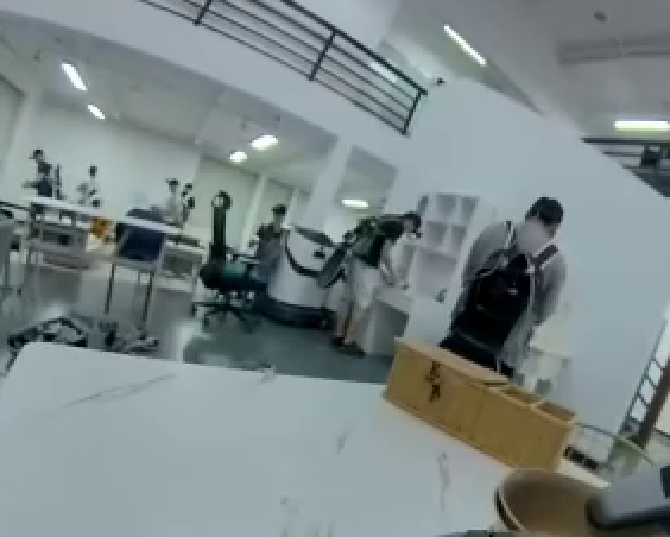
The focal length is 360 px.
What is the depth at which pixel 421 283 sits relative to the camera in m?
3.81

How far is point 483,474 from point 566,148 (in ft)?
11.23

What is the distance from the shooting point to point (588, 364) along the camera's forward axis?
217.5 cm

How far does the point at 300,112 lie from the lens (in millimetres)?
4725

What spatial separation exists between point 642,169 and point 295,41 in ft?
15.48

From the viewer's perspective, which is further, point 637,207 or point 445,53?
point 445,53

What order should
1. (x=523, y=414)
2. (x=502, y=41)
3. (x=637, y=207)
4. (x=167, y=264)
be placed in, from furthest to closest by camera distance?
(x=502, y=41) > (x=167, y=264) > (x=637, y=207) > (x=523, y=414)

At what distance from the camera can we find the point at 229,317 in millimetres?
3835

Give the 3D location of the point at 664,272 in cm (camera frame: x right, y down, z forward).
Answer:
(228.2, -10.5, 188.5)

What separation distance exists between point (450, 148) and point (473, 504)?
452.6 cm

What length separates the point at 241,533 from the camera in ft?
0.69

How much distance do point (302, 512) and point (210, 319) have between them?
351.3cm

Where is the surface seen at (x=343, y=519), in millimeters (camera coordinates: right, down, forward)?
(-7, 192, 247)

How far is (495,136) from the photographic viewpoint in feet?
12.15

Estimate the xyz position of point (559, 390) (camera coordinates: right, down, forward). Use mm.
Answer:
(1706, 924, 2307)

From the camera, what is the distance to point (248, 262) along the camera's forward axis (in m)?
3.53

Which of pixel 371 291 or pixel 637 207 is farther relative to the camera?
pixel 371 291

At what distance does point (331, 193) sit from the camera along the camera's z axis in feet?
16.44

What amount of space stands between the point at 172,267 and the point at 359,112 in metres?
3.04

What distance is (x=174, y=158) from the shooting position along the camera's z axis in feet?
24.65

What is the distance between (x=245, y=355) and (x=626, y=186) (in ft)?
10.78

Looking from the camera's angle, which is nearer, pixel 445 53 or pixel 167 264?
pixel 167 264

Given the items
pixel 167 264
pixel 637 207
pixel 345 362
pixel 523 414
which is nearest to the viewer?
pixel 523 414
